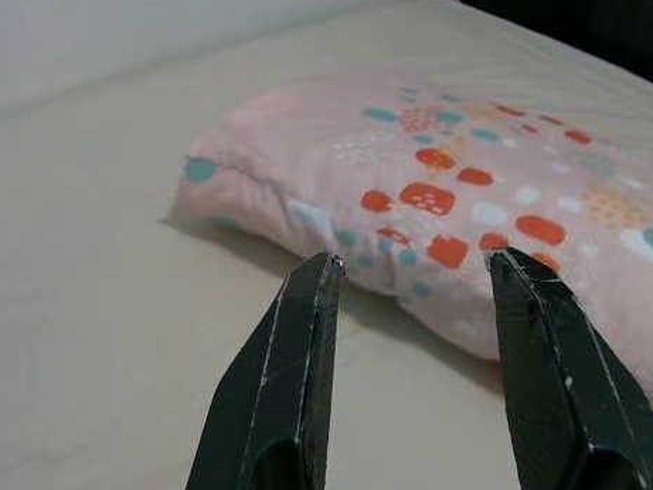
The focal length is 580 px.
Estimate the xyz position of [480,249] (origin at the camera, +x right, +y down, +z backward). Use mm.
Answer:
(120, 4, -438)

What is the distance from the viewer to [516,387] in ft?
0.301

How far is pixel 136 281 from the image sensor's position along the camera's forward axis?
0.551m

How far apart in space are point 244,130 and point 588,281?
0.336 meters

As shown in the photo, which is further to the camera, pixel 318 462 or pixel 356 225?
pixel 356 225

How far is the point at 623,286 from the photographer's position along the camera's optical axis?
1.347 feet

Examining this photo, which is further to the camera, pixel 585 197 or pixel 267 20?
pixel 267 20

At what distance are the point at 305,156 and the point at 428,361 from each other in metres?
0.210

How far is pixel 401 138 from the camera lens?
53.6cm

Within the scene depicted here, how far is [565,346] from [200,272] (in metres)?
0.504

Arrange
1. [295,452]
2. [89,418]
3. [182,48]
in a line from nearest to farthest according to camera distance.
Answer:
[295,452] < [89,418] < [182,48]

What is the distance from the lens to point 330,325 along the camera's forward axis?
0.095m

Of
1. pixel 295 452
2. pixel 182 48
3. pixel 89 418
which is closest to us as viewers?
pixel 295 452

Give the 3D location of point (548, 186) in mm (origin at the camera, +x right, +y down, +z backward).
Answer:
(191, -51, -476)

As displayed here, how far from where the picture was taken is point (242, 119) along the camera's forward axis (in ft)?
1.867

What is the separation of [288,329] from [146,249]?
0.524m

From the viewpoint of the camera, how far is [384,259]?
454mm

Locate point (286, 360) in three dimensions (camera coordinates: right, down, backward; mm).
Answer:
(-5, 15, -79)

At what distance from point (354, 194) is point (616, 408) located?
41.9 cm

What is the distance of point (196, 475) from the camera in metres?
0.068

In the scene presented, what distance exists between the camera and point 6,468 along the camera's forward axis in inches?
16.85
